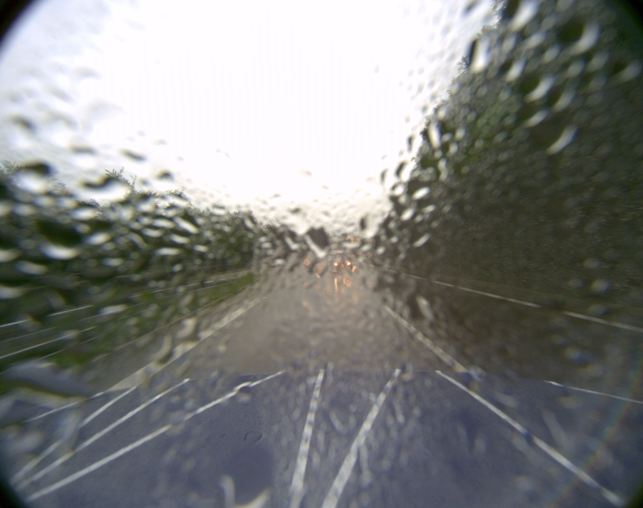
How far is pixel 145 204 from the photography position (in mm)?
22177

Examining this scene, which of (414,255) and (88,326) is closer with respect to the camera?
(88,326)

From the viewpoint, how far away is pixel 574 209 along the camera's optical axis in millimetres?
7111

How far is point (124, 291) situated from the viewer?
40.9 ft

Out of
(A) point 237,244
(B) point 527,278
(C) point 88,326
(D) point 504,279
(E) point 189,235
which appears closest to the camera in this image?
(C) point 88,326

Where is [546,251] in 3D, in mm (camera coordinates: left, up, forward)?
(-7583, 181, 7655)

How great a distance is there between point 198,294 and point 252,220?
55465mm

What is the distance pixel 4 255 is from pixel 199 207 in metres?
35.1

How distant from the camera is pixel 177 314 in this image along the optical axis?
19.5ft

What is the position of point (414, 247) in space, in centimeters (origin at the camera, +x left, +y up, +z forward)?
(-819, 79, 2021)

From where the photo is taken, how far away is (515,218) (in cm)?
943

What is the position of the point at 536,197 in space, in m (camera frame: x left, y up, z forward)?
(-8.16, 2.24, 8.62)

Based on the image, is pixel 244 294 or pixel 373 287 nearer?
pixel 244 294

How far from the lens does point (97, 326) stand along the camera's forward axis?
401 centimetres

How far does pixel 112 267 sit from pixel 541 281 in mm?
25315

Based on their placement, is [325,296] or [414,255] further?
[414,255]

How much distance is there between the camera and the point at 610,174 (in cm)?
643

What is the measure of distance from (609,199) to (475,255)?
5.26 m

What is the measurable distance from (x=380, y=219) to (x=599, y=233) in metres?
46.4

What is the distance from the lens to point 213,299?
8507 mm

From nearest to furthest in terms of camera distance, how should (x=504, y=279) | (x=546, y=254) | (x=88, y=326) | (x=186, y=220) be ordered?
(x=88, y=326) < (x=546, y=254) < (x=504, y=279) < (x=186, y=220)

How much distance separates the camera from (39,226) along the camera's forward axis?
13576mm

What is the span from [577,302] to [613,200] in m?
2.92
